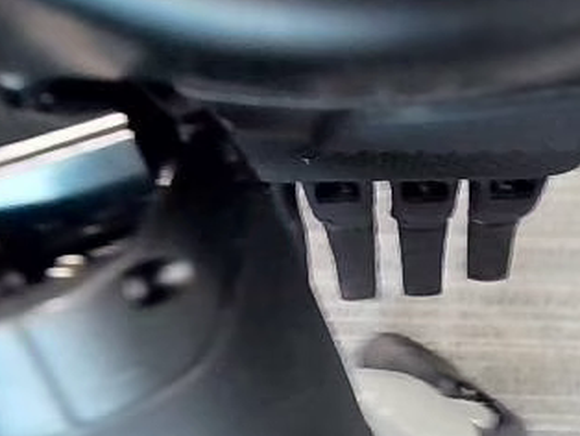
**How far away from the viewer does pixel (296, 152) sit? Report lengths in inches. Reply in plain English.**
The depth of pixel (296, 152) is 3.2 inches.

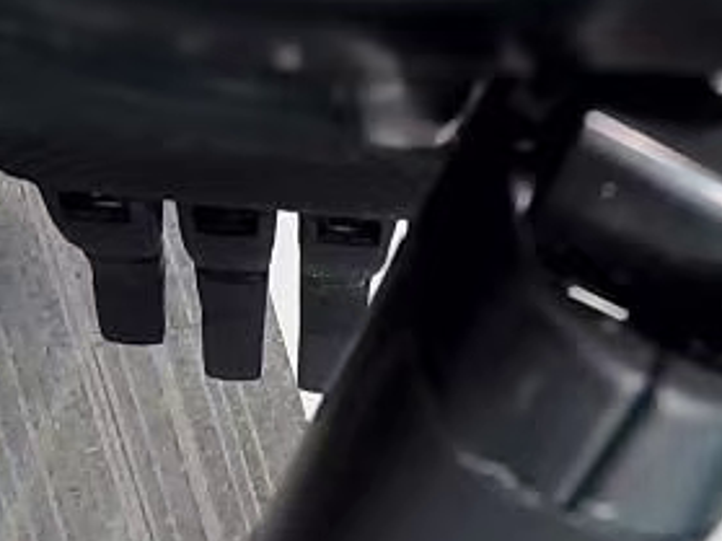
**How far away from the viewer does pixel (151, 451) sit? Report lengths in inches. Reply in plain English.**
The depth of pixel (151, 451) is 24.3 inches.

